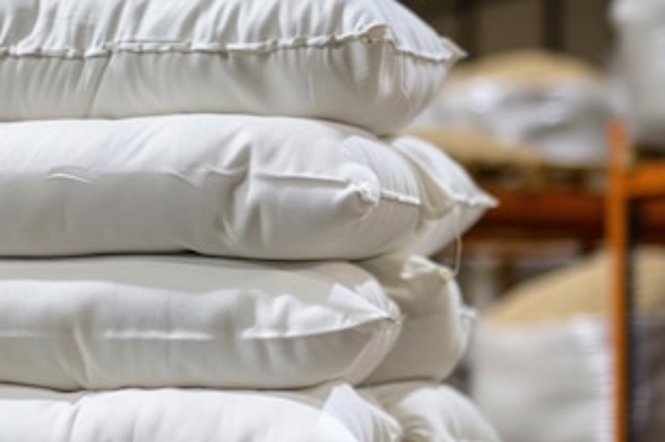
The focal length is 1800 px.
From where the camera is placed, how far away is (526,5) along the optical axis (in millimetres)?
20545

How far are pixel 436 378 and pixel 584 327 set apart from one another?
246 centimetres

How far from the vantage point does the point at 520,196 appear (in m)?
7.40

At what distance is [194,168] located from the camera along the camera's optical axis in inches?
124

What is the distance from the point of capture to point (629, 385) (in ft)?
20.5

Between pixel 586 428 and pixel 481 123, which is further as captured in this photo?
pixel 481 123

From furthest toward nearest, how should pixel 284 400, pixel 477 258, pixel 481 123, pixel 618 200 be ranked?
pixel 477 258
pixel 481 123
pixel 618 200
pixel 284 400

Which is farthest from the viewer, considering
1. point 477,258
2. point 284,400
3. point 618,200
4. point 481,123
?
point 477,258

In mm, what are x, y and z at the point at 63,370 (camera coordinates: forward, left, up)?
(3216, 486, -269)

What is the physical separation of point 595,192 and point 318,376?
4.81 meters

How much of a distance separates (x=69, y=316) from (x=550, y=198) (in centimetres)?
452

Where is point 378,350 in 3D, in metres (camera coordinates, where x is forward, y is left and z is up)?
(3.40, -0.09, -0.25)

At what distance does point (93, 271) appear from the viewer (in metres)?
3.25

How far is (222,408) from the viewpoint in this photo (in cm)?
310

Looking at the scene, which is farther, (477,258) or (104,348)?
(477,258)

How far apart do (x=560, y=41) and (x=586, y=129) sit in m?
10.4

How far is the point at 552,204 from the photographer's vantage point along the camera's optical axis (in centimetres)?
750

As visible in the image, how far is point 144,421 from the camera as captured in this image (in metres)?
3.10

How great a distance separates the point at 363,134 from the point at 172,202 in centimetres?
49

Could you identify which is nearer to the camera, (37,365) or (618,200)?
(37,365)

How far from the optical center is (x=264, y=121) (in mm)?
3236

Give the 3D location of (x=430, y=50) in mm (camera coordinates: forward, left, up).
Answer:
(3643, -195, 342)

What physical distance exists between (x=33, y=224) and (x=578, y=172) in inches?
190
